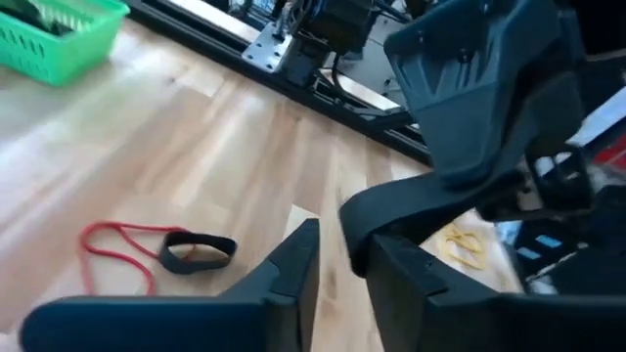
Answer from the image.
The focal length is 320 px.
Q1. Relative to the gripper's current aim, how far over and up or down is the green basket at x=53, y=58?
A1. Getting the TCP in line with the green basket at x=53, y=58 takes 23 centimeters to the left and 6 centimeters up.

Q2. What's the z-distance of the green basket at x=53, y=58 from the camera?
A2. The green basket at x=53, y=58 appears at a camera distance of 27 centimeters.

